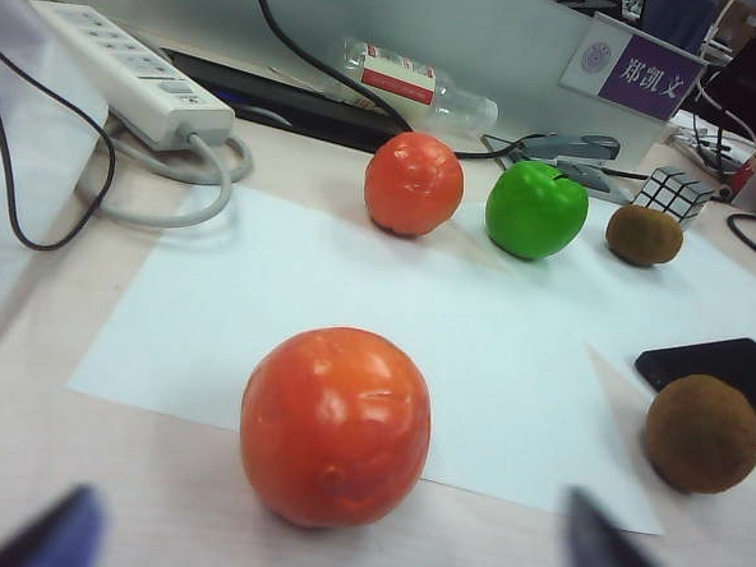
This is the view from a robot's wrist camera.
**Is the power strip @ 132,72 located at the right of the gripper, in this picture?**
No

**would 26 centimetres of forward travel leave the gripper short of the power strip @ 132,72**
Yes

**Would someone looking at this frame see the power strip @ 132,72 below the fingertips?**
No

